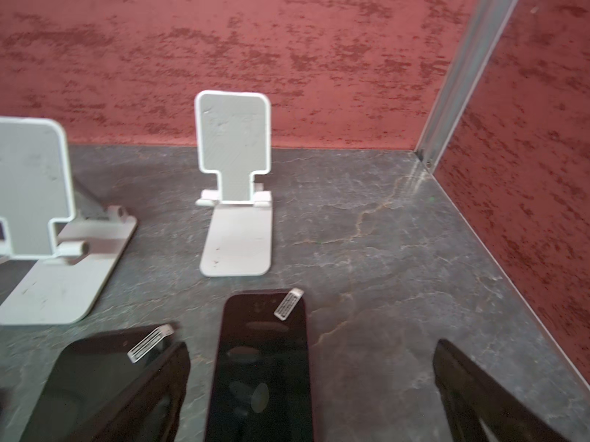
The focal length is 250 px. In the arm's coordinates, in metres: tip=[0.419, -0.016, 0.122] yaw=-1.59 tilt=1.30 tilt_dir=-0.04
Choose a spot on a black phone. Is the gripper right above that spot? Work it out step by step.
Black phone: at (261, 389)
Going straight down, the gripper lands at: (295, 420)
Gap right in the image ≈ -0.024 m
Gap up in the image ≈ 0.017 m
Image right, in the arm's axes = (cos(yaw), sin(yaw)) = (cos(-1.59), sin(-1.59)) = (-0.019, -1.000)
Image up, in the arm's axes = (-sin(yaw), cos(yaw)) = (1.000, -0.019)
Move = gap right * image right + gap up * image up = -0.024 * (-0.019, -1.000) + 0.017 * (1.000, -0.019) = (0.017, 0.024) m
Goal = tip + move = (0.419, -0.016) + (0.017, 0.024) = (0.436, 0.008) m
Length of the move = sqrt(0.017^2 + 0.024^2) = 0.029 m
Lined up (within 0.02 m)? 0.029 >= 0.02, so no
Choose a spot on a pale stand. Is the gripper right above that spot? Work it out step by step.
Pale stand: at (25, 192)
Going straight down, the gripper lands at: (295, 420)
Gap right in the image ≈ -0.202 m
Gap up in the image ≈ 0.110 m
Image right, in the arm's axes = (cos(yaw), sin(yaw)) = (cos(-1.59), sin(-1.59)) = (-0.019, -1.000)
Image up, in the arm's axes = (-sin(yaw), cos(yaw)) = (1.000, -0.019)
Move = gap right * image right + gap up * image up = -0.202 * (-0.019, -1.000) + 0.110 * (1.000, -0.019) = (0.114, 0.200) m
Goal = tip + move = (0.419, -0.016) + (0.114, 0.200) = (0.533, 0.184) m
Length of the move = sqrt(0.114^2 + 0.200^2) = 0.230 m
Lined up (within 0.02 m)? 0.230 >= 0.02, so no
